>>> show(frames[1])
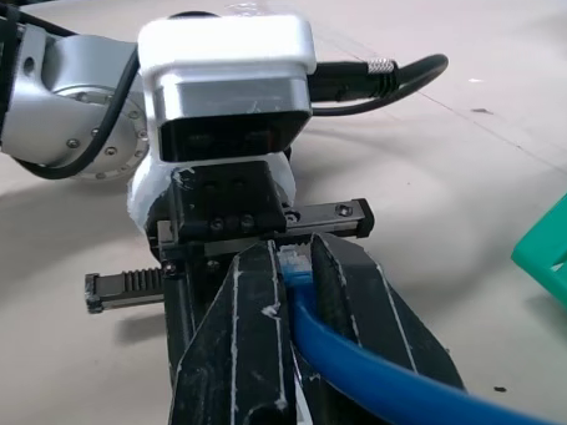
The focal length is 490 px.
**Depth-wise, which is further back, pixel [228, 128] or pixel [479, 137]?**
Pixel [479, 137]

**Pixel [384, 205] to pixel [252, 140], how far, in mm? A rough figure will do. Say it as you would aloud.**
One hundred seventeen millimetres

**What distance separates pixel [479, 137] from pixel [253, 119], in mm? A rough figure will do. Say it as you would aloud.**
Two hundred three millimetres

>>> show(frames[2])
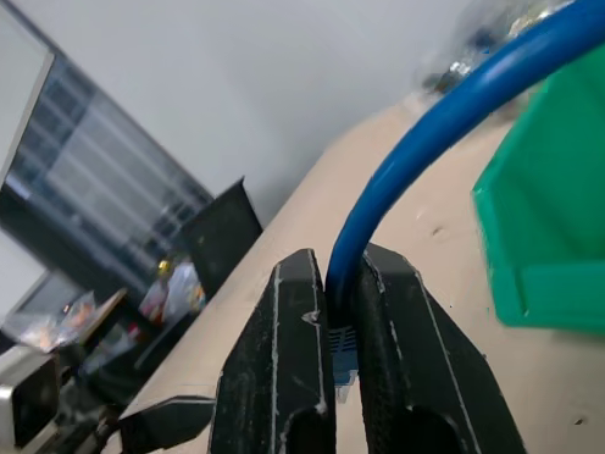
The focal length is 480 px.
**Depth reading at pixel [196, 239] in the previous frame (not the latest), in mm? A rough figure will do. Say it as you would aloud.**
One hundred fifty-two millimetres

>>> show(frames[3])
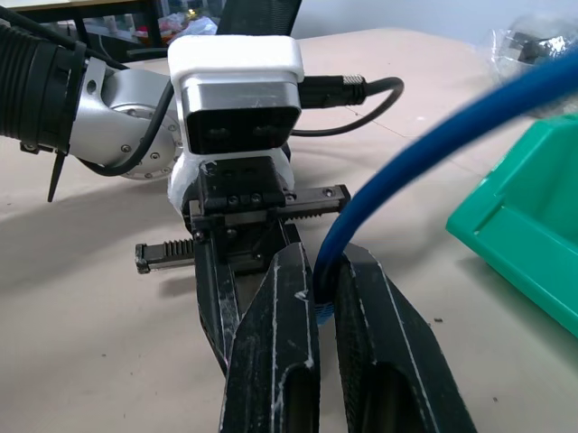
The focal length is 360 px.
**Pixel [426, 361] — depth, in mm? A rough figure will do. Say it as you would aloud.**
Fifty-nine millimetres

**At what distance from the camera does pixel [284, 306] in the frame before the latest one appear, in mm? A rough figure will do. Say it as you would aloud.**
Seventy-three millimetres

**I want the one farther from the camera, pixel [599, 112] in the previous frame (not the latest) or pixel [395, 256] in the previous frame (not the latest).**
Pixel [599, 112] in the previous frame (not the latest)

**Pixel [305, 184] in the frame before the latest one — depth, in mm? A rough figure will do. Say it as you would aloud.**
Seven hundred seventy-three millimetres

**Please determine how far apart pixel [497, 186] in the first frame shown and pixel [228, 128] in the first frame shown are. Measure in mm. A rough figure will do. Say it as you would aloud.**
One hundred seventy-three millimetres

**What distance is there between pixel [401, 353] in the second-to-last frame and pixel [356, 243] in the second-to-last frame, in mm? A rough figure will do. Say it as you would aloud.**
Twenty millimetres

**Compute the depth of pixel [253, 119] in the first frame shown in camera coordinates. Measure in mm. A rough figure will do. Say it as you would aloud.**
One hundred twenty-nine millimetres

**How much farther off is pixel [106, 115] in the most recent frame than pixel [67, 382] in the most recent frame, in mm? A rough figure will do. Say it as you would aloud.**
Forty-nine millimetres

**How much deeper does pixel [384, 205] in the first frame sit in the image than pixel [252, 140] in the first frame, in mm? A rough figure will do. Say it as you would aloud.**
One hundred millimetres

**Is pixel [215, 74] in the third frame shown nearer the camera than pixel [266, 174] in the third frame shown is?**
Yes

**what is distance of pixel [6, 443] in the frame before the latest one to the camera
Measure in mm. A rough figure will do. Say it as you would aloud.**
Two hundred fifty-two millimetres

